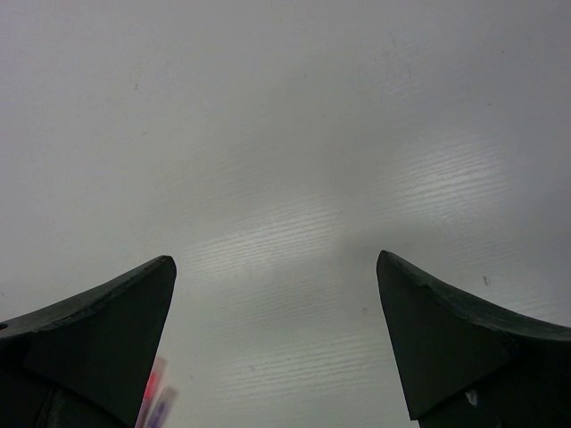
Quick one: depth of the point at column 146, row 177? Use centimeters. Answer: Around 35.4 centimetres.
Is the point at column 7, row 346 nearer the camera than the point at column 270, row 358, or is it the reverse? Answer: The point at column 7, row 346.
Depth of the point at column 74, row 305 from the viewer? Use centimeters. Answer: Around 9.1 centimetres.
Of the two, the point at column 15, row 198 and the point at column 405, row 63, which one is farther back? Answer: The point at column 15, row 198.
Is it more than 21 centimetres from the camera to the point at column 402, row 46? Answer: Yes.
